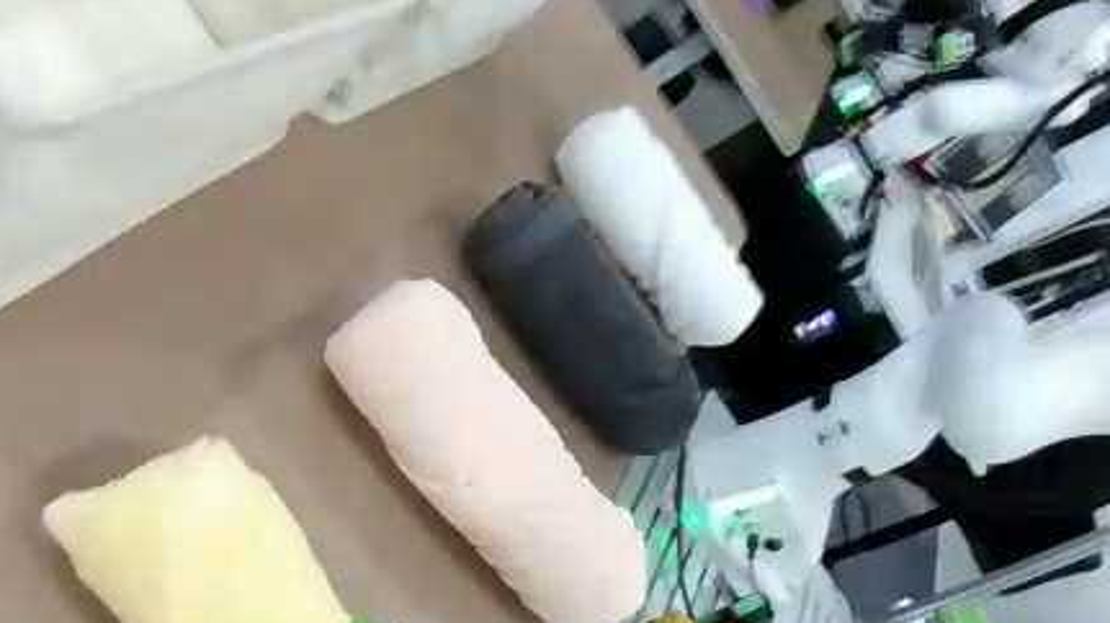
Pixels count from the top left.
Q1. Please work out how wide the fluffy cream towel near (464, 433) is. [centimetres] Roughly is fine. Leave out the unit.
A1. 7

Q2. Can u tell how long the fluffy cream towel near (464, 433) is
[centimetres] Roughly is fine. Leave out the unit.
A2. 21

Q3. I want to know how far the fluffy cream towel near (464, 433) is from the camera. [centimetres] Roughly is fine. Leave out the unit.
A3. 46

